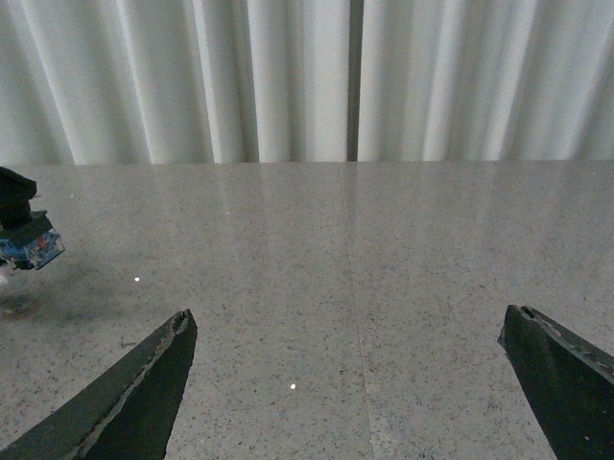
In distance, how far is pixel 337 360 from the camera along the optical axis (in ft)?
0.97

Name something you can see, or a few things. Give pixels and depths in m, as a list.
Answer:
- white pleated curtain (288,77): 0.647 m

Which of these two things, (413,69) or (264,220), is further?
(413,69)

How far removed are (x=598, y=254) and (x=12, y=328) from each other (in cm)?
58.7

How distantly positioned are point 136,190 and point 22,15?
1.090 feet

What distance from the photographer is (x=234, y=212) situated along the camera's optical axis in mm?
518

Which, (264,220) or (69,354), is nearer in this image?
(69,354)

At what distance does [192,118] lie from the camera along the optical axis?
70.2cm

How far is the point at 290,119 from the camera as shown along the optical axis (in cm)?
68.6

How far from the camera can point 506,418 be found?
9.90 inches

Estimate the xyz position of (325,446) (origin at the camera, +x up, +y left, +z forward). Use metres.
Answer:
(-0.132, -0.011, 0.237)

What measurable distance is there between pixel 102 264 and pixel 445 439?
36.8 centimetres

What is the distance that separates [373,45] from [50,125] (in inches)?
23.62

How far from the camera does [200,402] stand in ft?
0.87

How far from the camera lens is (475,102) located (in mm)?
661

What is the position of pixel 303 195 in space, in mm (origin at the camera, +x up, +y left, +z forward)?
(58, 5, 562)

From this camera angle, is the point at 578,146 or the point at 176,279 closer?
the point at 176,279

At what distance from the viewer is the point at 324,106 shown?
0.65 m
